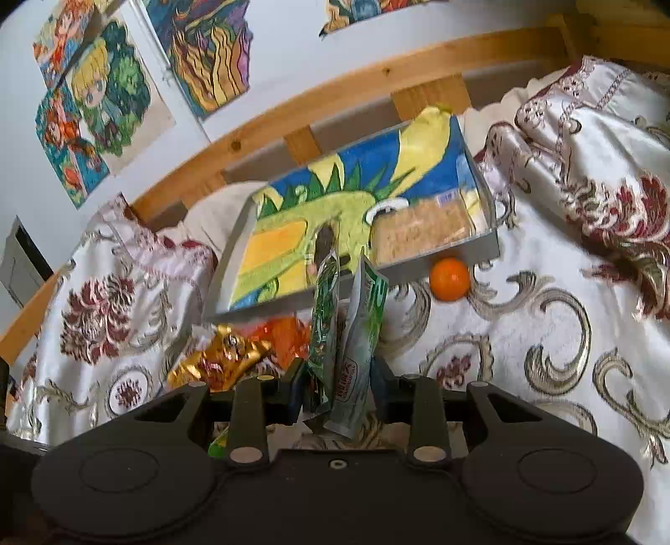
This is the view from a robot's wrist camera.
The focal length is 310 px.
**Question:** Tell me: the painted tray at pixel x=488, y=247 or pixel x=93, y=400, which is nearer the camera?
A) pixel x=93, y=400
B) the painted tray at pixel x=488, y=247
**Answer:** B

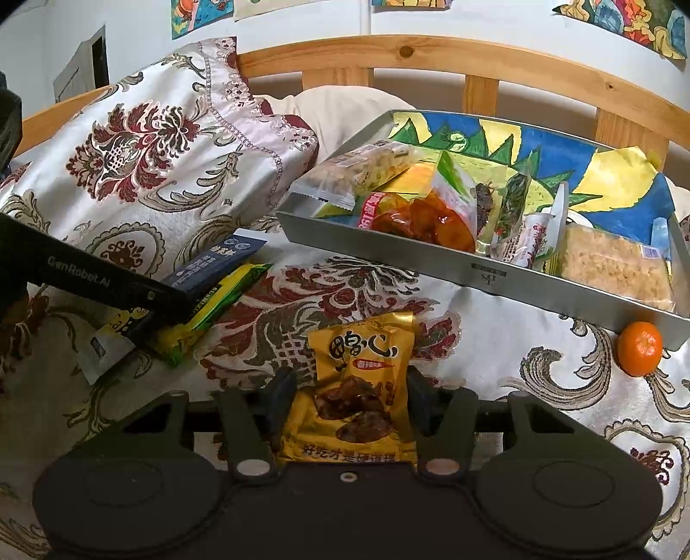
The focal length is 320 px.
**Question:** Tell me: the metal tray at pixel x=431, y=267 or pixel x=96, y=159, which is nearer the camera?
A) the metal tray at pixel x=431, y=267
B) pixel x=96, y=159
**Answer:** A

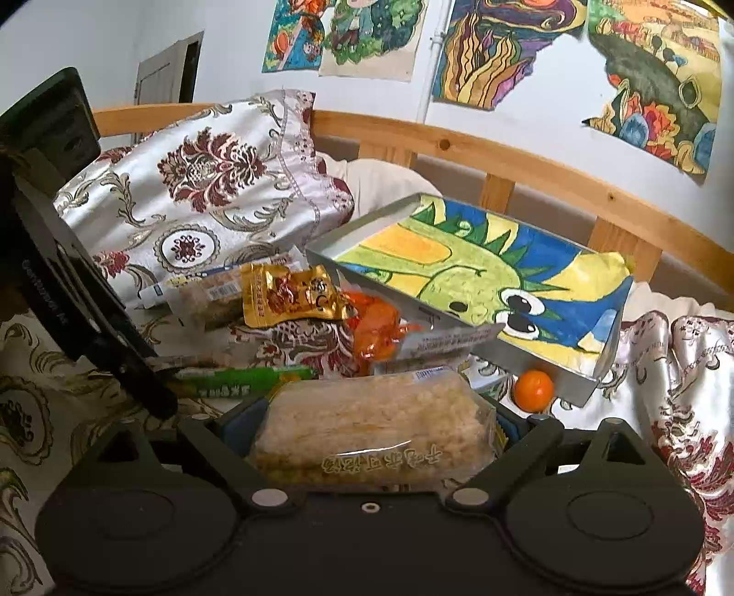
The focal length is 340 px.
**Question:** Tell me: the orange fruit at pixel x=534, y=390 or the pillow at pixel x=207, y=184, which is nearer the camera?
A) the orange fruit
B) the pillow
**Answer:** A

